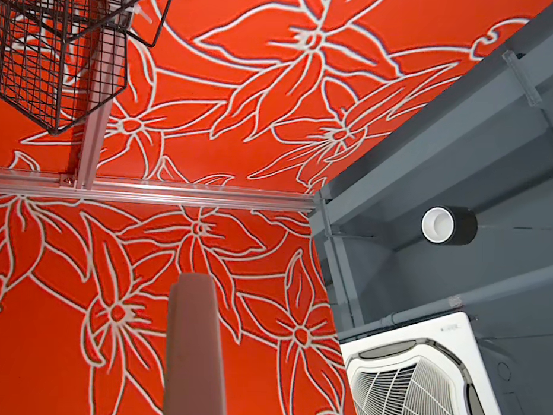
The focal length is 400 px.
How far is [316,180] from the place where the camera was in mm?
959

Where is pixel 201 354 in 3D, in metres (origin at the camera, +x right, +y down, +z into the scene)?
(-0.015, 0.028, 0.079)

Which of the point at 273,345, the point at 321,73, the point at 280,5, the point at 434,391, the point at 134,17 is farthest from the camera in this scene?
the point at 434,391

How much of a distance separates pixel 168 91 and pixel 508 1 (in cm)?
45.8

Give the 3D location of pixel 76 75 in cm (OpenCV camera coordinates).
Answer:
(-27.2, -17.0, 50.6)

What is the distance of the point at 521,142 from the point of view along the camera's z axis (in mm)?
2617

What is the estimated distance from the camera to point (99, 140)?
0.599 meters

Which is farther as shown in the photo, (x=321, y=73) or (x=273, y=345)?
(x=273, y=345)

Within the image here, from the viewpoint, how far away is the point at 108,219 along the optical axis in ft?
2.439

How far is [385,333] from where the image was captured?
7.421 ft

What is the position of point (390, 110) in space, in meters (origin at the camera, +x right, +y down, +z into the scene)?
(0.186, -0.155, 0.771)

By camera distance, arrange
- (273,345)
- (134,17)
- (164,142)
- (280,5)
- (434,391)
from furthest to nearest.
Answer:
(434,391)
(273,345)
(164,142)
(280,5)
(134,17)

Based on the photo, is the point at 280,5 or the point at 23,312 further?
the point at 23,312

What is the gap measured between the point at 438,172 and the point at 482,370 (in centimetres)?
124.6

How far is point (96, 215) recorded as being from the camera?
735mm

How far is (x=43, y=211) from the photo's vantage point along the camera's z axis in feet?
2.234

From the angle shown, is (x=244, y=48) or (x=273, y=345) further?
(x=273, y=345)

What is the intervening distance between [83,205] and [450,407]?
1852mm

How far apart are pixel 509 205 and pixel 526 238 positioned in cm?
19.9

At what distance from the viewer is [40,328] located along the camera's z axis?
1.967 ft

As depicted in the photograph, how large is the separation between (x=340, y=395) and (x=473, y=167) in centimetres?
226.9

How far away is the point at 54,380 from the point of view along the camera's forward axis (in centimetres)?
58.1
